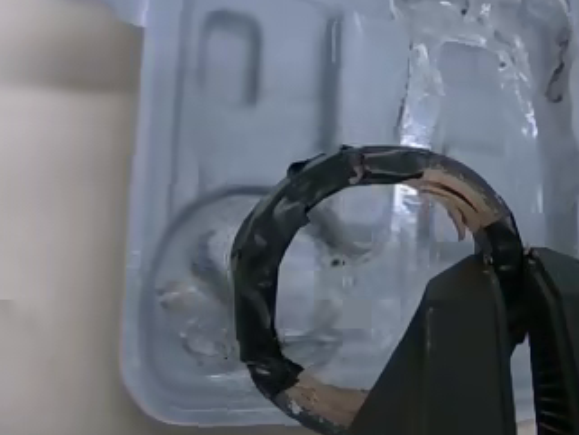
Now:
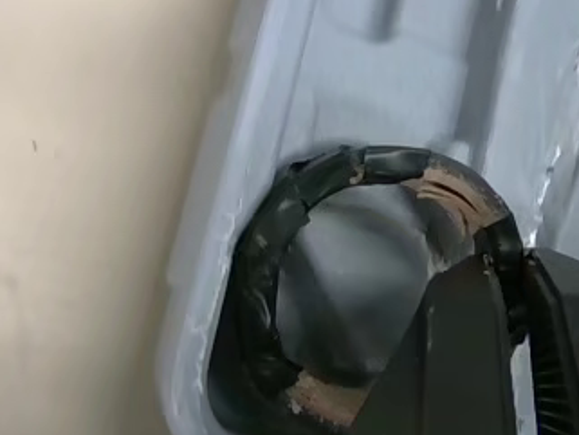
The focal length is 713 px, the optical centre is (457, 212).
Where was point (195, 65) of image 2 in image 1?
[121, 155]
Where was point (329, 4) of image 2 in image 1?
[204, 90]
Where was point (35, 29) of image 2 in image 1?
[17, 158]
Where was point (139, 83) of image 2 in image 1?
[89, 176]
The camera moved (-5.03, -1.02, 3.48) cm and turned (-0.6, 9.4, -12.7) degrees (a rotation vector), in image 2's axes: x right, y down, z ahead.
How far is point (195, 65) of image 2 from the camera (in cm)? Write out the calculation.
In image 1: (121, 155)
Lens distortion: small
Without the rotation = (121, 155) rotated by (0.6, -9.4, 12.7) degrees = (-10, 48)
Parallax in x = -10 - 195 = -205 px
Pixels from centre = -10 - 457 = -467 px
Depth = (focal length · move right - pixels from centre · move ahead) / parallax = (713 · (-5.03) - (-467) · 3.48) / (-205) = (-3586.39 - (-1625.16)) / (-205) = -1961.23 / (-205) = 9.6 cm
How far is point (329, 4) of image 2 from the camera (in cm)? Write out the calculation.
In image 1: (204, 90)
Lens distortion: small
Without the rotation = (204, 90) rotated by (0.6, -9.4, 12.7) degrees = (101, 3)
Parallax in x = 101 - 329 = -228 px
Pixels from centre = 101 - 457 = -356 px
Depth = (focal length · move right - pixels from centre · move ahead) / parallax = (713 · (-5.03) - (-356) · 3.48) / (-228) = (-3586.39 - (-1238.88)) / (-228) = -2347.51 / (-228) = 10.3 cm
